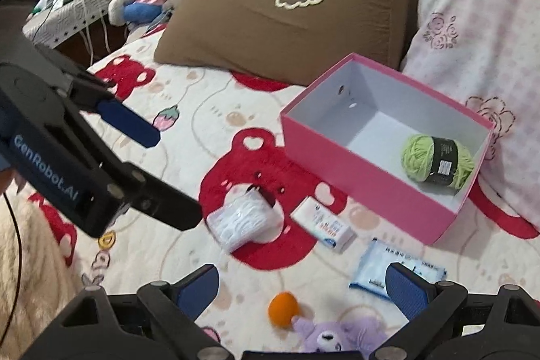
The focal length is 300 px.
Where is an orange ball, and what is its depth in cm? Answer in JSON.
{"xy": [283, 308], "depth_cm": 34.8}
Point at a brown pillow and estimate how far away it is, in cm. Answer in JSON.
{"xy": [287, 1], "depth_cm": 53.3}
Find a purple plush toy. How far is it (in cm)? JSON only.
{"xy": [336, 337], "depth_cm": 33.2}
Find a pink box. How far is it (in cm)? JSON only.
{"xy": [344, 167], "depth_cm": 42.0}
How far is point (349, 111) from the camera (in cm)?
57.1
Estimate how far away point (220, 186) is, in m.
0.49
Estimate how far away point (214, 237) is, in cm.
43.4
